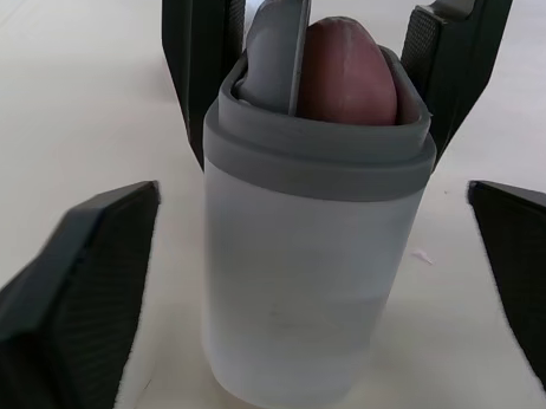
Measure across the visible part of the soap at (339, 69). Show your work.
Physical size ≈ 1.8 cm
Endpoints: (302, 66), (392, 74)
Apparent size = √((392 − 302)² + (74 − 66)²) = 90 px
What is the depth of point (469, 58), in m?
0.11
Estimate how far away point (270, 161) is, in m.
0.08
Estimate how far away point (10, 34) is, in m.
0.28
